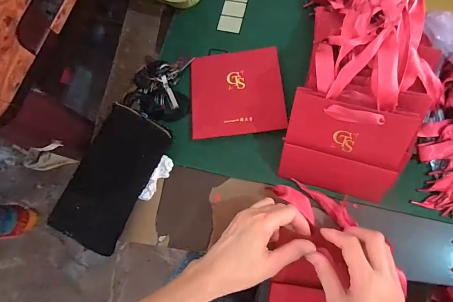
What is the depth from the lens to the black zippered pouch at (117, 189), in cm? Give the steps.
Opposite edges: (144, 116), (75, 241)
Actual size parallel to the image plane ≈ 20.4 cm
Size in pixels = √((144 − 75)² + (241 − 116)²) = 143 px
Focal length ≈ 300 px
Distance from the camera = focal length × actual size ÷ size in pixels = 300 × 20.4 ÷ 143 = 42.8 cm
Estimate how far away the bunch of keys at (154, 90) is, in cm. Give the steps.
Opposite edges: (122, 100), (189, 100)
Actual size parallel to the image plane ≈ 10.2 cm
Size in pixels = 189 − 122 = 67 px
Distance from the camera = focal length × actual size ÷ size in pixels = 300 × 10.2 ÷ 67 = 45.7 cm
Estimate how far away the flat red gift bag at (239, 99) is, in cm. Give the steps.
Opposite edges: (190, 93), (283, 93)
Actual size parallel to the image plane ≈ 14.5 cm
Size in pixels = 283 − 190 = 93 px
Distance from the camera = focal length × actual size ÷ size in pixels = 300 × 14.5 ÷ 93 = 46.8 cm
